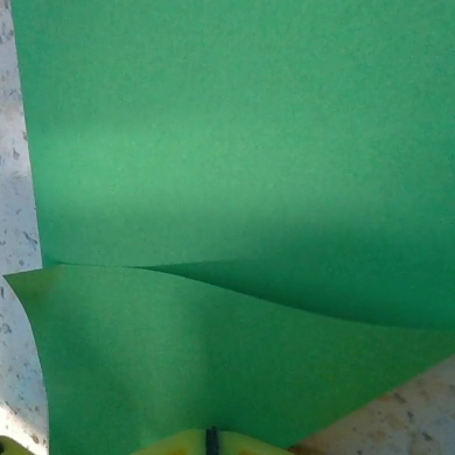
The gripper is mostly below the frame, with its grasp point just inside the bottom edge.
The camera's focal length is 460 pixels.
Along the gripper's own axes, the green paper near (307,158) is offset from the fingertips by 1 centimetre right, 6 centimetres up and 0 centimetres forward.
